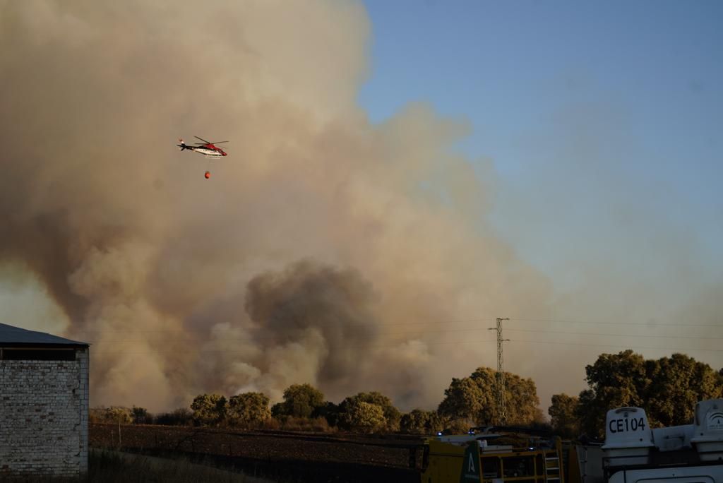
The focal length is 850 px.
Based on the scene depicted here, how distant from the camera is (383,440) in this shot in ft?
187

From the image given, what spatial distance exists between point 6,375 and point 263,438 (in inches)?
1232

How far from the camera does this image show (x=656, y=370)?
51000mm

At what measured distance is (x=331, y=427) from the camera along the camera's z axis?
79.4m

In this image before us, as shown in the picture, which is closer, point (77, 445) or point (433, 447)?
point (433, 447)

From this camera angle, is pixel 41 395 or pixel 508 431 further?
pixel 41 395

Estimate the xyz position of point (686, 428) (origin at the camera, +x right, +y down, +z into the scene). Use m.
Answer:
(5.75, 3.32, 15.04)

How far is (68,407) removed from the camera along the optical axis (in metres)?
27.5

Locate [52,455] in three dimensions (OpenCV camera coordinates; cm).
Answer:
(-986, 684, 2712)

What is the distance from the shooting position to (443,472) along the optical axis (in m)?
17.5

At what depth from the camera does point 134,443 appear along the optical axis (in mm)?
51938

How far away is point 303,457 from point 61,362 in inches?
715

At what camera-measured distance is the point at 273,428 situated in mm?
76188

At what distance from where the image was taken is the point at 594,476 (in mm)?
16547

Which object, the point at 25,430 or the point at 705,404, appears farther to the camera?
the point at 25,430

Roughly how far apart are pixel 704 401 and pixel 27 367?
68.4 feet

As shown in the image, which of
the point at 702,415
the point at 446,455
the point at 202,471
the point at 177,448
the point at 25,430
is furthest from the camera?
the point at 177,448

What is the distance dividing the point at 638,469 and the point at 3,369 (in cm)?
2037

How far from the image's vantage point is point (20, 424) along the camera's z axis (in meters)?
26.9

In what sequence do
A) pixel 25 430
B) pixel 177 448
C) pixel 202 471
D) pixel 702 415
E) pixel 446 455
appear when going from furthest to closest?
pixel 177 448 > pixel 202 471 > pixel 25 430 > pixel 446 455 > pixel 702 415

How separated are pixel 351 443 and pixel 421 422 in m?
27.8

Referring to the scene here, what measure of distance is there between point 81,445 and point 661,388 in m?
35.4

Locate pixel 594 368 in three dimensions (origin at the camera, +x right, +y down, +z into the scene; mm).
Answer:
(14493, 7915, 52781)
